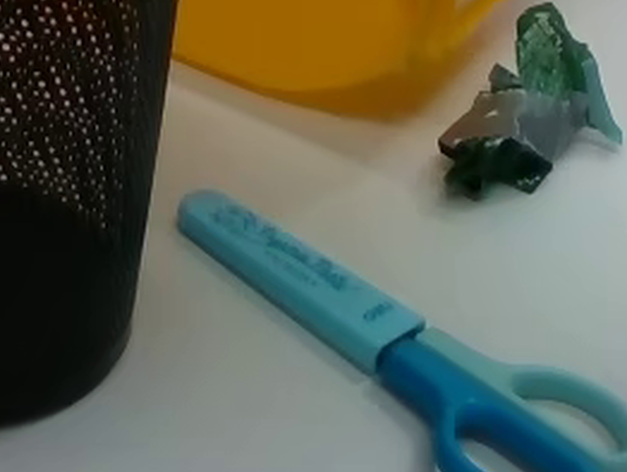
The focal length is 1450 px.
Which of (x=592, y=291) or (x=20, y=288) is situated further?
(x=592, y=291)

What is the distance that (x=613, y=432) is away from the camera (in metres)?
0.316

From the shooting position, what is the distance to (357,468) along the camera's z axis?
295 millimetres

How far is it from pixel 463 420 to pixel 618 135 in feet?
0.491

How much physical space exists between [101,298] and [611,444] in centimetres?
11.5

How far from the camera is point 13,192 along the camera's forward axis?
0.851ft

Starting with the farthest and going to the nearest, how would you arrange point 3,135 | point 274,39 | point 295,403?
point 274,39 → point 295,403 → point 3,135

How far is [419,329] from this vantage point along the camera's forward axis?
32.5 centimetres

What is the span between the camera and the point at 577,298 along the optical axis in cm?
36.1

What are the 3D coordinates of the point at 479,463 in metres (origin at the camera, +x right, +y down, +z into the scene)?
(0.035, 0.047, 0.302)

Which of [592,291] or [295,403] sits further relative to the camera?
[592,291]

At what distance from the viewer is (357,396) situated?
1.028 feet

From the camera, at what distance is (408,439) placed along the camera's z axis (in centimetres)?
30.5

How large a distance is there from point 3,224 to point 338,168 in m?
0.143

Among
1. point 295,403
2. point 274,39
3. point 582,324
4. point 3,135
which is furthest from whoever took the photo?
point 274,39

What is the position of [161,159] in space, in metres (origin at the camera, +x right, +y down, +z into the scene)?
(-0.039, -0.020, 0.377)

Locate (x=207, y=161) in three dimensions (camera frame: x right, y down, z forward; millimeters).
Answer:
(-28, -19, 380)

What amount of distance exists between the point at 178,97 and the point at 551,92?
0.338 feet

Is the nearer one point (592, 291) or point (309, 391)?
point (309, 391)

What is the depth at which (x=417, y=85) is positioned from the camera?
43.7cm

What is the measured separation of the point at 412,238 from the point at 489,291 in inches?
1.02

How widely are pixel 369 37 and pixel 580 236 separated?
0.076 meters

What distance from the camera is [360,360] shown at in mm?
319
